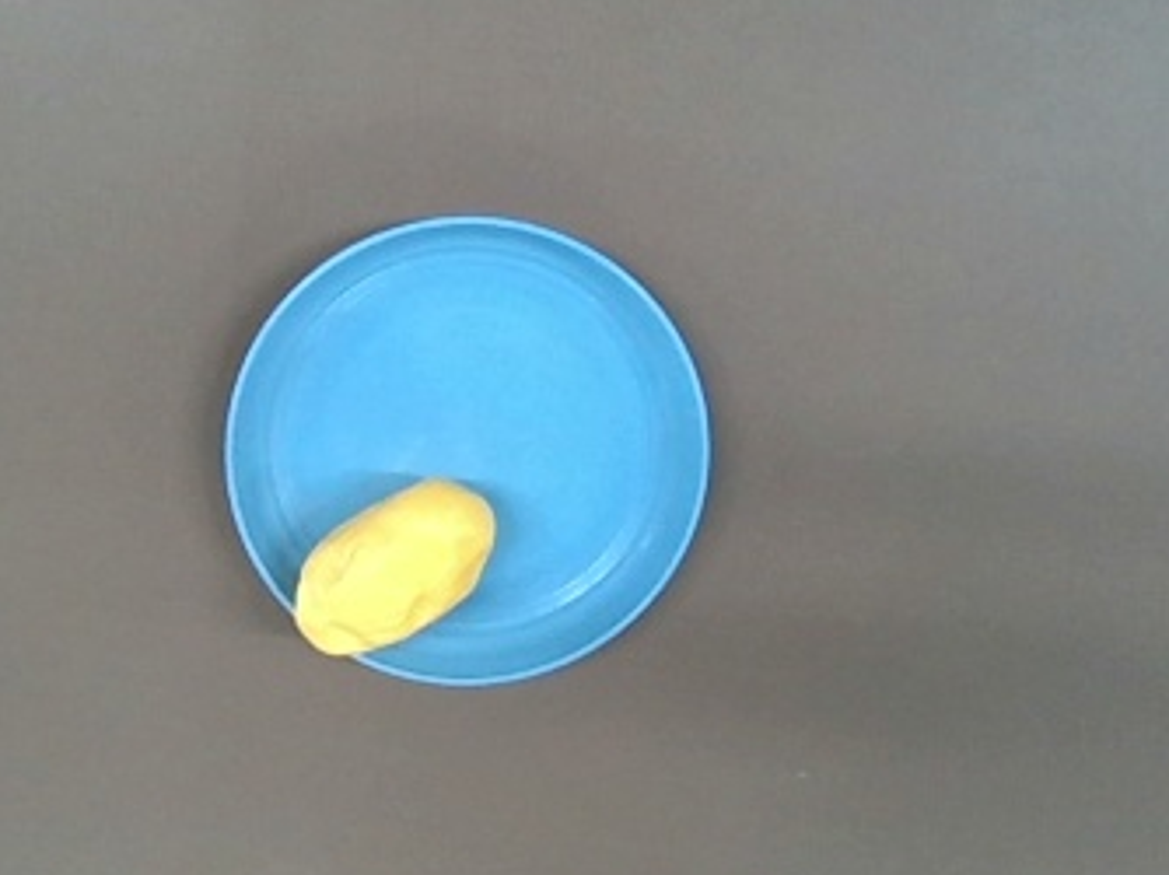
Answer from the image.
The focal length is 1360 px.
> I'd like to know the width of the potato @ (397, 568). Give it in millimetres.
51 millimetres.
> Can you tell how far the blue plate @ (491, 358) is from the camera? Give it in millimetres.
565 millimetres.
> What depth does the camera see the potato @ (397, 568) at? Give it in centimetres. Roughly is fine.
53 centimetres.
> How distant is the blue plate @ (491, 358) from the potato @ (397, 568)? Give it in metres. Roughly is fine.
0.10 metres.
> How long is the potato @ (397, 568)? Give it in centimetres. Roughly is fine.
9 centimetres.
